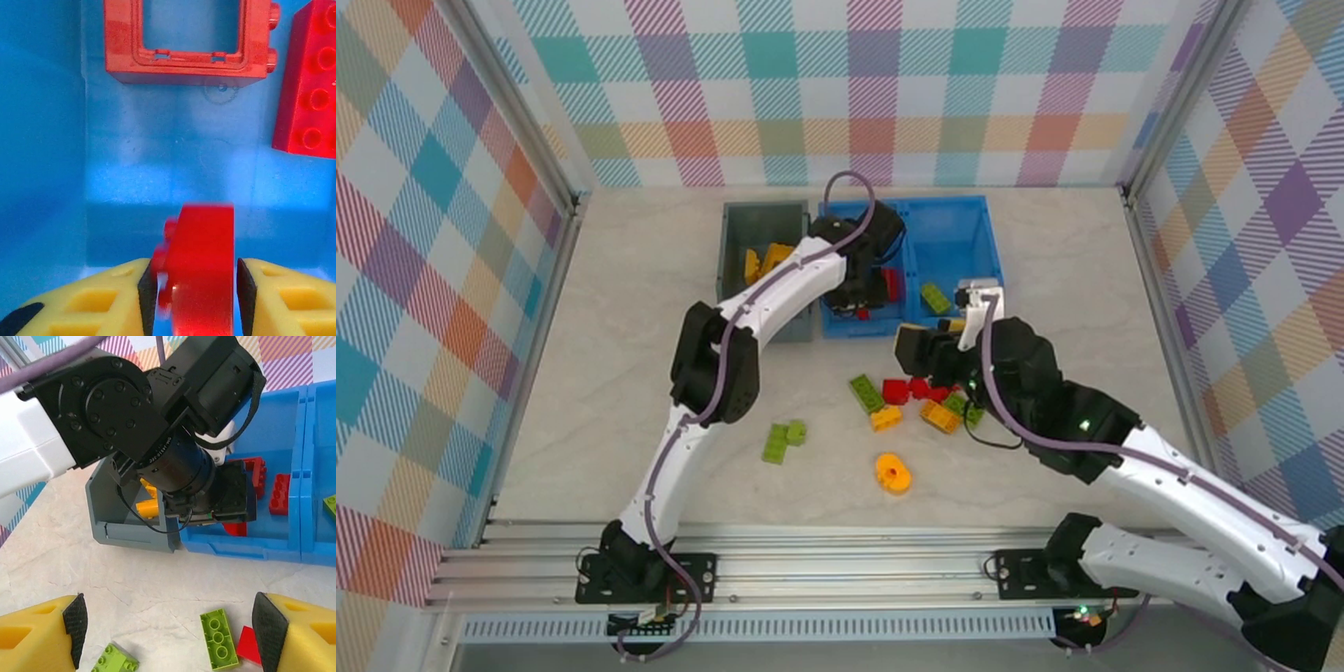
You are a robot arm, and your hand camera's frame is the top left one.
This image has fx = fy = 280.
Counting only the direction the gripper points, the red eight-stud brick at [328, 80] is ahead of the jaw tips by 51mm.
In the plane perpendicular to the gripper's axis, the tool must move to align with the red eight-stud brick at [328, 80] by 56mm right and 56mm up.
In the eye-in-hand camera, the up/down gap between the gripper's aim and the blue bin at [32, 140] is 44mm up.
The side offset from the fingertips to the blue bin at [32, 140] works out to 50mm left.
